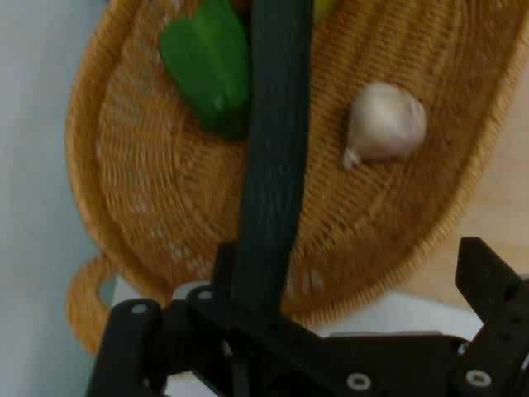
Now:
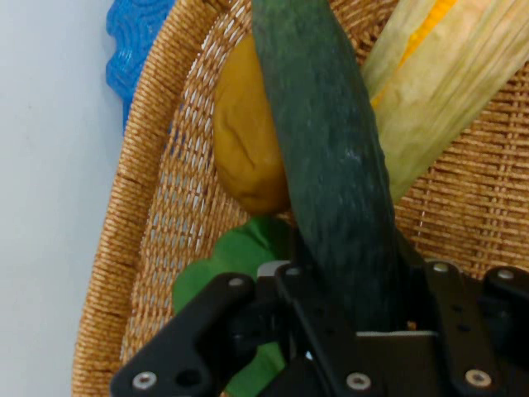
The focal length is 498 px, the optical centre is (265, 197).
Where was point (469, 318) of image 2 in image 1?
on the gripper
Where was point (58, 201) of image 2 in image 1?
[43, 21]
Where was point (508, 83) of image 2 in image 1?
out of view
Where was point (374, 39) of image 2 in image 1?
out of view
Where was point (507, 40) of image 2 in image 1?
out of view
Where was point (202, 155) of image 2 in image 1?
out of view
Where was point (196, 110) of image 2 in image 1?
out of view
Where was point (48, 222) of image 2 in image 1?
[32, 34]
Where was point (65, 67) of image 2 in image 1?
out of view
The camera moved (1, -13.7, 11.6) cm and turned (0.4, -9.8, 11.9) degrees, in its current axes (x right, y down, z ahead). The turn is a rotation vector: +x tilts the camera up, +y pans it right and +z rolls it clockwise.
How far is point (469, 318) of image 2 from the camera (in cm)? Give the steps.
Match in image 1: it moves with the camera, so can't triangulate
Estimated depth: about 11.4 cm
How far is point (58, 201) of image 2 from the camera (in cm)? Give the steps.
Match in image 1: (43, 21)
Lens distortion: small
With the camera's turn undone = (43, 21) rotated by (-0.4, 9.8, -11.9) degrees = (110, 74)
Disparity in y = 74 - 201 = -127 px
Pixels from centre = 74 - 197 = -123 px
Depth = (focal length * move down - pixels from centre * move ahead) / disparity = (498 * (-13.7) - (-123) * 11.6) / (-127) = (-6822.6 - (-1426.8)) / (-127) = -5395.8 / (-127) = 42.5 cm
